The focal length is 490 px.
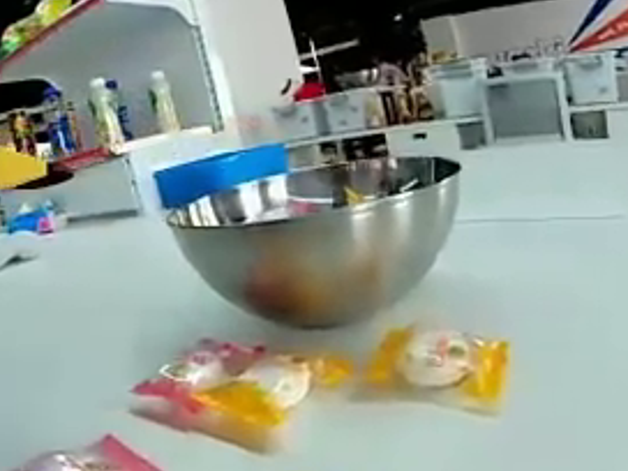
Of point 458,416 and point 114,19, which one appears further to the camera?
point 114,19

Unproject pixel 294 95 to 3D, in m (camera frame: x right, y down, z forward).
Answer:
(-0.095, -0.847, 2.895)

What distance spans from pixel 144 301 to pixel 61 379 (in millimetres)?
150

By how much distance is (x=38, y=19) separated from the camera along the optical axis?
1129 millimetres

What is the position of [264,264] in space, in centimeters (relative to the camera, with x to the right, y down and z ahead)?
(-2.6, 1.5, 25.2)

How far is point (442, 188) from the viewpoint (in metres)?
0.262

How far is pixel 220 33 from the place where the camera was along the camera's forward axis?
2.918m

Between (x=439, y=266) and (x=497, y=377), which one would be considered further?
(x=439, y=266)

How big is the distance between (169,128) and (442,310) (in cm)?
107.3

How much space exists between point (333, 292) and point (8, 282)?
0.570m

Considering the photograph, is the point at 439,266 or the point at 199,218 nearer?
the point at 199,218

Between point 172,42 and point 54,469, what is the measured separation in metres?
1.259

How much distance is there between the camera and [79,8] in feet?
3.182

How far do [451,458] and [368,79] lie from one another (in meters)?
2.737

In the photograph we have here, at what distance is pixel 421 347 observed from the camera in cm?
23.3

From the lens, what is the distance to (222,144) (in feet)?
4.148

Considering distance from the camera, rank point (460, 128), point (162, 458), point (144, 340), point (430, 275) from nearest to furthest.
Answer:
point (162, 458)
point (144, 340)
point (430, 275)
point (460, 128)

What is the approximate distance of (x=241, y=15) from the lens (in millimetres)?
3112

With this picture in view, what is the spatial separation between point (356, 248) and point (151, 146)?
91.3 centimetres

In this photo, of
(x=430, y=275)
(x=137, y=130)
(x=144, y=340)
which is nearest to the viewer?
(x=144, y=340)

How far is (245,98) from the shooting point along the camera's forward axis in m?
3.065

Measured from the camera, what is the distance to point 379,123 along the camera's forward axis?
262.8 centimetres

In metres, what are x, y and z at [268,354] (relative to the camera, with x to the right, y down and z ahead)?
(-0.023, 0.063, 0.255)
